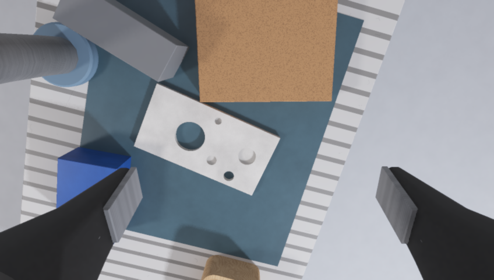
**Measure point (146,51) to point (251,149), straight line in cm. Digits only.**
21.2

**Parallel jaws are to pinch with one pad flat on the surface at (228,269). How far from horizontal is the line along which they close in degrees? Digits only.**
0

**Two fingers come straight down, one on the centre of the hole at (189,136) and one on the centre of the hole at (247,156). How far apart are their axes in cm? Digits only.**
9.4

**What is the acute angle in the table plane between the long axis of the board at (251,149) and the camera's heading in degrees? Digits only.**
68

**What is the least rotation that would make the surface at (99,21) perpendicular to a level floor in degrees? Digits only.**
90

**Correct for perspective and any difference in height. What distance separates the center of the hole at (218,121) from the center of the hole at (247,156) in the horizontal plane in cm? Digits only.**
7.2

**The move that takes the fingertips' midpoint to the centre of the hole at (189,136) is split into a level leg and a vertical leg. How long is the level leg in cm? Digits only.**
12.0

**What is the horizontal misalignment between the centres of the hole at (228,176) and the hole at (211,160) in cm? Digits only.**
3.8

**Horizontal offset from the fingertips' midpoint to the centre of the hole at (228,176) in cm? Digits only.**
14.2

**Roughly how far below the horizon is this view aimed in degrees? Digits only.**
75

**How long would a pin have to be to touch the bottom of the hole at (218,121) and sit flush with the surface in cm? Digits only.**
0.5

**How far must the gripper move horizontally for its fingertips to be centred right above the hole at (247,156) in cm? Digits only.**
10.4

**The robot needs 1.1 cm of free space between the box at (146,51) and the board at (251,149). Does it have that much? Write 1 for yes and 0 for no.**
1

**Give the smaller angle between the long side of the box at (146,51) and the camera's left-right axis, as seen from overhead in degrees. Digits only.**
32

